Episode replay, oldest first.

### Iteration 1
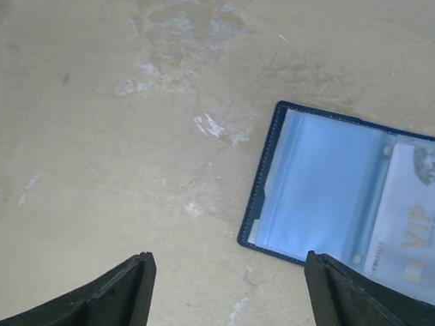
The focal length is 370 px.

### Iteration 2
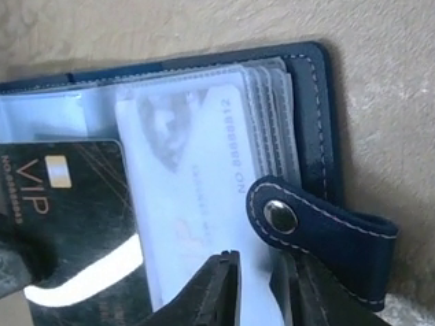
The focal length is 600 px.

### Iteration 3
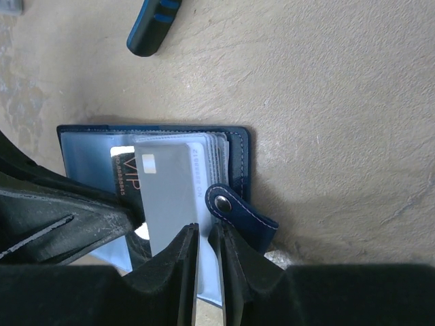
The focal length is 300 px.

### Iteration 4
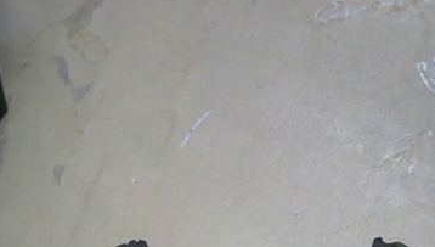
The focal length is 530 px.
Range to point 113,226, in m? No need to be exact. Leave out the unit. 0.40
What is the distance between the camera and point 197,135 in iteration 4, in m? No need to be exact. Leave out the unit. 0.36
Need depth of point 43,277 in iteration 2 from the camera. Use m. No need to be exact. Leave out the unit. 0.22
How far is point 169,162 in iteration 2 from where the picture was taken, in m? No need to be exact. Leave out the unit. 0.17
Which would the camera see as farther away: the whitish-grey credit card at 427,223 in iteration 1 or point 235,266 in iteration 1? point 235,266 in iteration 1
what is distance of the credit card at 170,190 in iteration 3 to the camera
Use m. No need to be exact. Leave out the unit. 0.16
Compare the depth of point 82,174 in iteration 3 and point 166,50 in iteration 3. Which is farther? point 82,174 in iteration 3
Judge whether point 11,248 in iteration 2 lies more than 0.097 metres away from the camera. Yes.
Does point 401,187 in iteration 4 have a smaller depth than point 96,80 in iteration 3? No.
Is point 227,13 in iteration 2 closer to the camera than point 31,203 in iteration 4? Yes.
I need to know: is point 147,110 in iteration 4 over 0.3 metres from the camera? Yes.
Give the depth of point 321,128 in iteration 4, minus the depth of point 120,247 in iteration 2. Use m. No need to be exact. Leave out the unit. 0.10
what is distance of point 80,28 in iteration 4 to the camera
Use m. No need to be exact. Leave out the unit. 0.48
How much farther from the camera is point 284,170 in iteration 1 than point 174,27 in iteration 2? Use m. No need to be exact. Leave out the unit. 0.07
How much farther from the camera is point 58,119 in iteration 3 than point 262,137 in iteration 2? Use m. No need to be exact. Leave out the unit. 0.10
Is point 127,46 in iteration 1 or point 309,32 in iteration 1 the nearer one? point 309,32 in iteration 1
